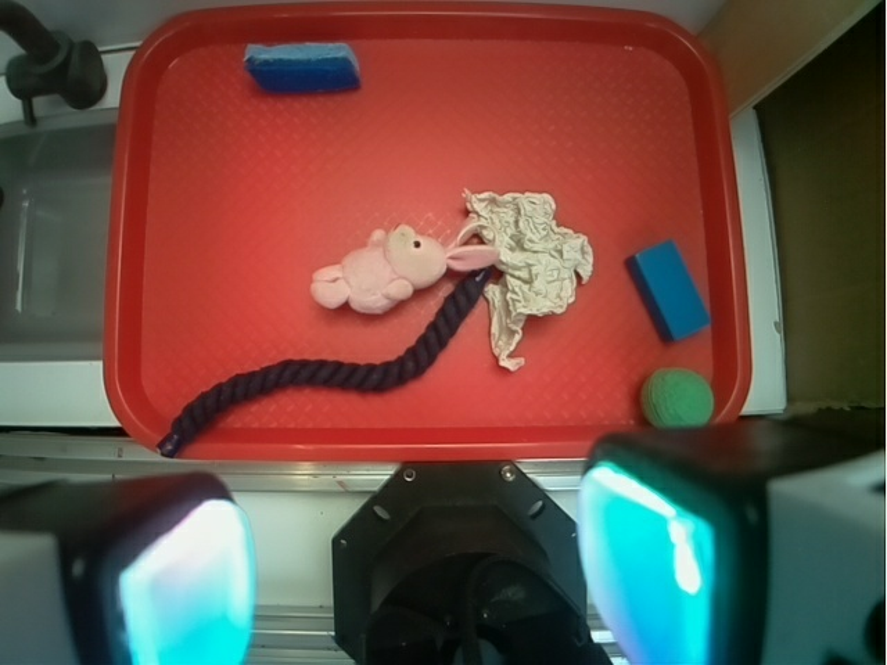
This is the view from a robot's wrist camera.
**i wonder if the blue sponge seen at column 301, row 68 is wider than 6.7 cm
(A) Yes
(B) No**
B

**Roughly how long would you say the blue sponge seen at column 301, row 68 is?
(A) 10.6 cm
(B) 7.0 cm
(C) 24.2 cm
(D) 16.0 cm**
B

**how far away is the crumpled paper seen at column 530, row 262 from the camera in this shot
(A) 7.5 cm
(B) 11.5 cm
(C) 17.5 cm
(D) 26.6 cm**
D

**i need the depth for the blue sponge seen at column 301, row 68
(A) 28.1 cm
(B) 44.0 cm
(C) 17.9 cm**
A

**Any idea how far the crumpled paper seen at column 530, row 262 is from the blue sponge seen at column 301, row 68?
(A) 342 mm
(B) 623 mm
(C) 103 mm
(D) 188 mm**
D

